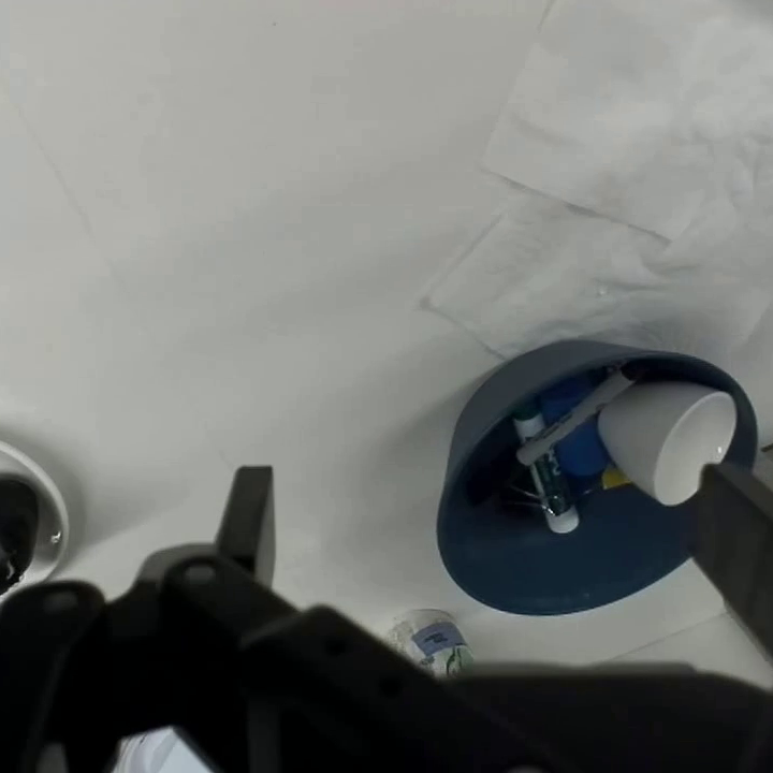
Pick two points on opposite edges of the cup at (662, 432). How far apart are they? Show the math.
Physical size ≈ 5.6 cm
Opposite edges: (628, 477), (700, 385)
Size in the image = sqrt((700 - 628)^2 + (477 - 385)^2) = 117 px
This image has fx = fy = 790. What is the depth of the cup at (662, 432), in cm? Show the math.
Depth = focal length * physical size / size in the image = 790 * 5.6 / 117 = 37.8 cm
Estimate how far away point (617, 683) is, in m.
0.09
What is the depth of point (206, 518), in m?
0.45
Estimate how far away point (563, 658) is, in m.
0.59
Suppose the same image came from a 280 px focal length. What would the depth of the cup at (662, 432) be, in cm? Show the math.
Depth = focal length * physical size / size in the image = 280 * 5.6 / 117 = 13.4 cm
